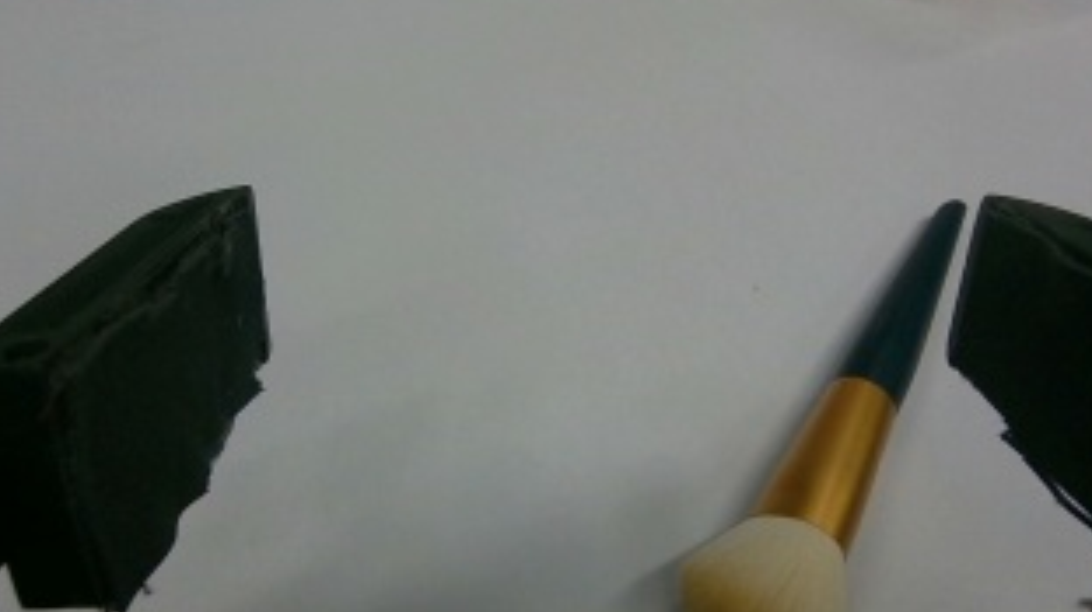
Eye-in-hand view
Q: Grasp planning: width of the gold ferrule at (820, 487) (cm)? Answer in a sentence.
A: That'd be about 1.9 cm.
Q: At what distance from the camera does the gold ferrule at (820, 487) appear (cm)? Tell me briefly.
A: Roughly 16.4 cm from the viewpoint.
